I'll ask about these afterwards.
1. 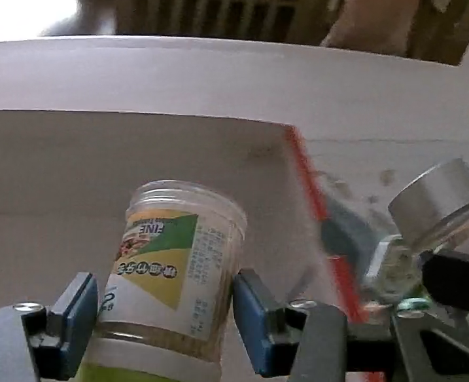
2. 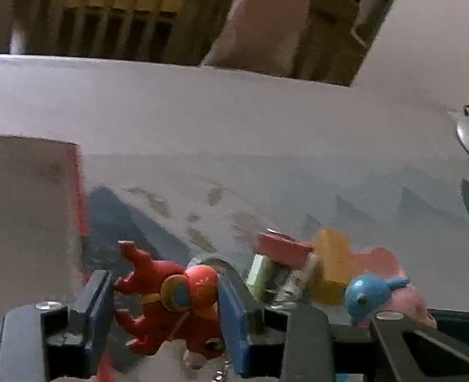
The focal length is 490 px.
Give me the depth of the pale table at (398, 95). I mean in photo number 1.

Around 64.0 cm.

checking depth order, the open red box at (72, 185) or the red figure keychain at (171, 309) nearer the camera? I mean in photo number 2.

The red figure keychain.

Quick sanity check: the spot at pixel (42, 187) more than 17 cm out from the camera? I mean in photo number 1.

Yes.

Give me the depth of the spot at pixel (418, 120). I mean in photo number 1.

Around 61.4 cm.

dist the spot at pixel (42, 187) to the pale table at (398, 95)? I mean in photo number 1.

Around 48.6 cm.

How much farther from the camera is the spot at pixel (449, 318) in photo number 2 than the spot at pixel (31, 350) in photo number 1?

12.1 cm.

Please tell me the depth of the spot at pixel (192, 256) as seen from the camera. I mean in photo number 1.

Around 15.3 cm.

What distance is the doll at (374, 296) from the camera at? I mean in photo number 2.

Around 19.2 cm.

